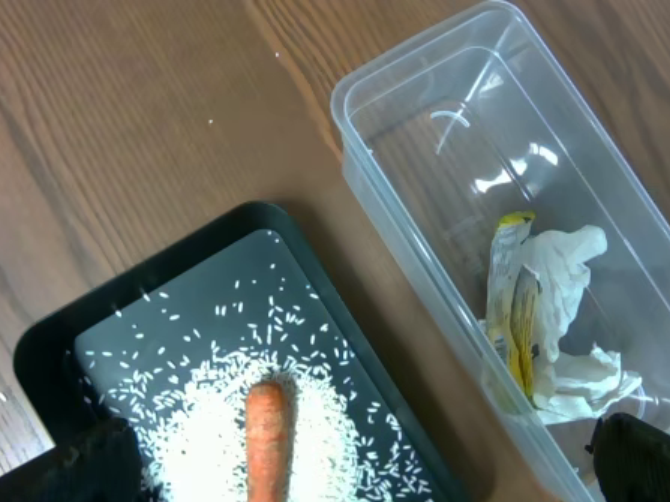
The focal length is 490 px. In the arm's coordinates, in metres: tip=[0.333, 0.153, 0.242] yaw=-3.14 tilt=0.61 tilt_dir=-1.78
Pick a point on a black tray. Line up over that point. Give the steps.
Black tray: at (62, 382)
Going straight down, the gripper lands at: (308, 368)
Gap right in the picture ~ -0.161 m
Gap up in the picture ~ -0.011 m
Picture right, in the arm's axes = (cos(yaw), sin(yaw)) = (cos(-3.14), sin(-3.14)) = (-1.000, -0.002)
Picture up, in the arm's axes = (-sin(yaw), cos(yaw)) = (0.002, -1.000)
Move = gap right * picture right + gap up * picture up = -0.161 * (-1.000, -0.002) + (-0.011) * (0.002, -1.000) = (0.161, 0.011) m
New position = tip + move = (0.333, 0.153) + (0.161, 0.011) = (0.494, 0.164) m
Length of the move = sqrt(0.161**2 + 0.011**2) = 0.161 m
Already lined up (within 0.02 m)? 0.161 >= 0.02, so no
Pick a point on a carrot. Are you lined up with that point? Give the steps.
Carrot: at (267, 424)
Going straight down, the gripper lands at: (308, 368)
Gap right in the picture ~ -0.026 m
Gap up in the picture ~ -0.034 m
Picture right, in the arm's axes = (cos(yaw), sin(yaw)) = (cos(-3.14), sin(-3.14)) = (-1.000, -0.002)
Picture up, in the arm's axes = (-sin(yaw), cos(yaw)) = (0.002, -1.000)
Move = gap right * picture right + gap up * picture up = -0.026 * (-1.000, -0.002) + (-0.034) * (0.002, -1.000) = (0.026, 0.034) m
New position = tip + move = (0.333, 0.153) + (0.026, 0.034) = (0.359, 0.187) m
Length of the move = sqrt(0.026**2 + 0.034**2) = 0.043 m
Lined up (within 0.02 m)? 0.043 >= 0.02, so no
